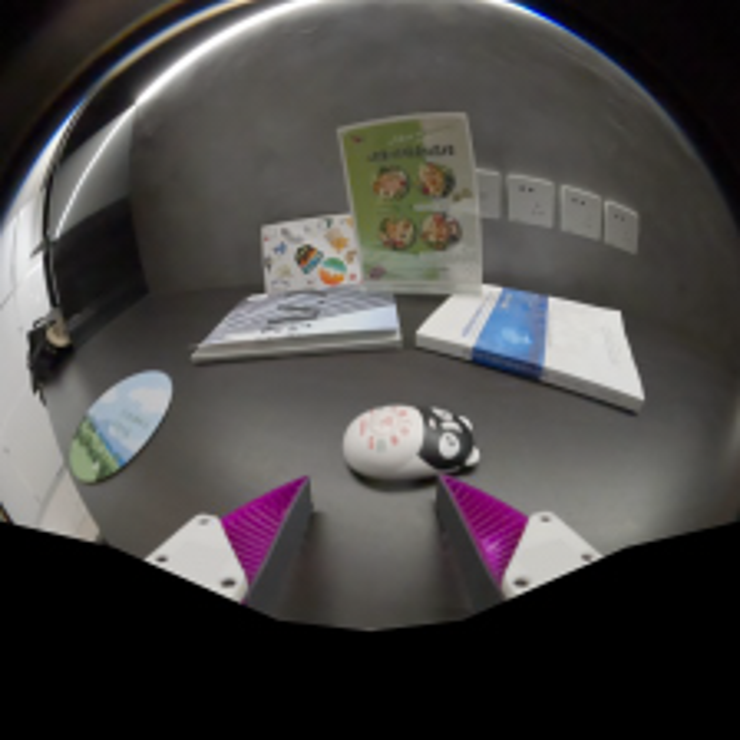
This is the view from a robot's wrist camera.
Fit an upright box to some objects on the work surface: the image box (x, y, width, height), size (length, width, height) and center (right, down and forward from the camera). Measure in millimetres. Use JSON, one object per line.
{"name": "white panda computer mouse", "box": [344, 406, 135, 73], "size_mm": [99, 48, 34], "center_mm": [31, 58, 211]}

